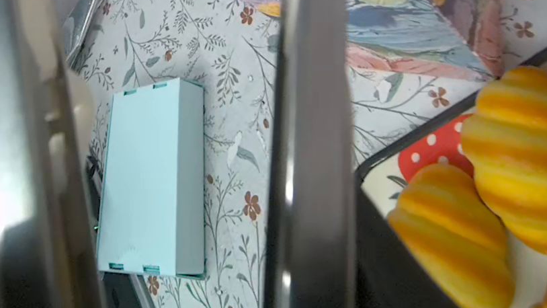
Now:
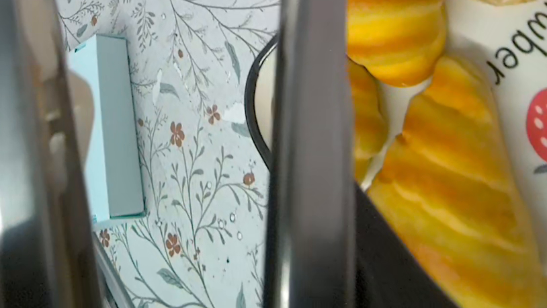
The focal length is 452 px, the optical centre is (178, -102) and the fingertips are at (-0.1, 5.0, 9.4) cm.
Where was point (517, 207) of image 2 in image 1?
out of view
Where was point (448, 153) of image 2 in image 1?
out of view
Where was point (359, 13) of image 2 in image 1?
[515, 169]
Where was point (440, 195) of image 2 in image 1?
out of view
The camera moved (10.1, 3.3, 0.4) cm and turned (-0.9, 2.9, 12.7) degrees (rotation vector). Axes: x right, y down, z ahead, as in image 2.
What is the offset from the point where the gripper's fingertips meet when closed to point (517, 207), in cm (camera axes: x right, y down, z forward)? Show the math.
Match in image 1: out of view, so can't triangulate
Estimated depth ~ 21.5 cm
Right of the camera ~ 16.2 cm
Down from the camera ~ 13.8 cm
Offset = (right, down, depth) - fingertips = (16.2, 13.8, 21.5) - (-0.1, 5.0, 9.4) = (16.3, 8.8, 12.1) cm
Would the fingertips close on that exact spot? no
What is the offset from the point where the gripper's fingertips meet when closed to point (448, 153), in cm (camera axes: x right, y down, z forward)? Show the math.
Match in image 1: out of view, so can't triangulate
Estimated depth ~ 22.7 cm
Right of the camera ~ 13.6 cm
Down from the camera ~ 12.1 cm
Offset = (right, down, depth) - fingertips = (13.6, 12.1, 22.7) - (-0.1, 5.0, 9.4) = (13.7, 7.1, 13.3) cm
Would the fingertips close on that exact spot? no
